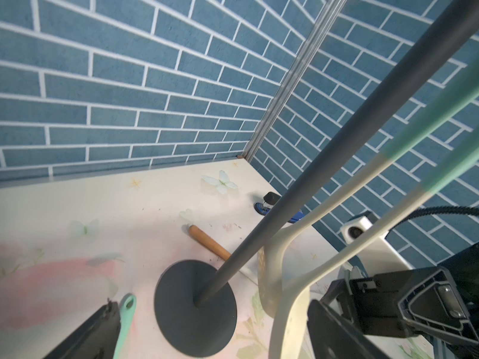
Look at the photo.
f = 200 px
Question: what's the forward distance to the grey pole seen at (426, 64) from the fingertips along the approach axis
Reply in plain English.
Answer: In the pointing direction, the distance still to close between the jaws and the grey pole seen at (426, 64) is 6.1 centimetres.

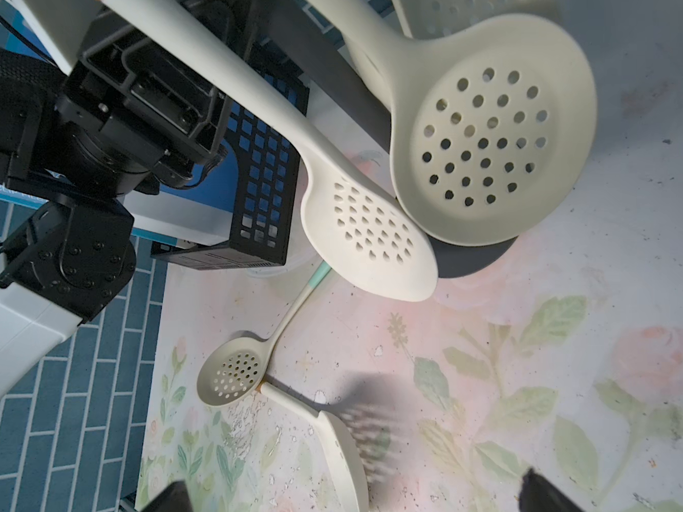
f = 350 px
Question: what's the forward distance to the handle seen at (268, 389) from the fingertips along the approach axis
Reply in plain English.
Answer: In the pointing direction, the distance still to close between the jaws and the handle seen at (268, 389) is 29.3 centimetres.

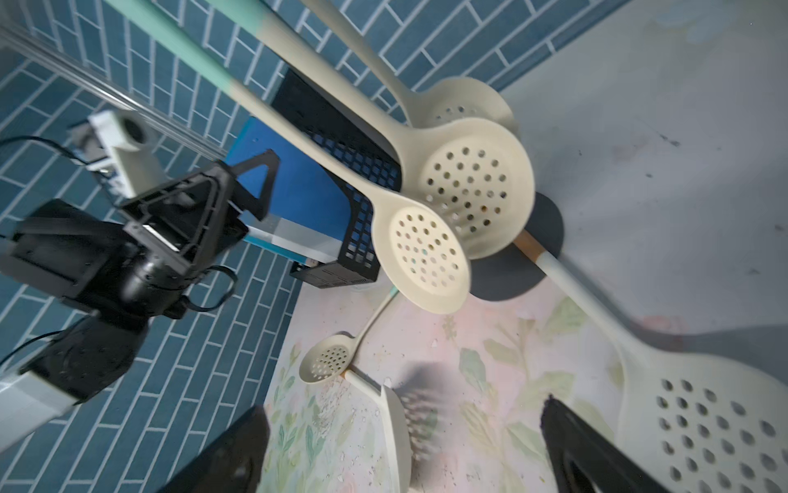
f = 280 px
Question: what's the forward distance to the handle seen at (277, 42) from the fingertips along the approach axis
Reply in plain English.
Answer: In the pointing direction, the distance still to close between the jaws and the handle seen at (277, 42) is 13.4 centimetres.

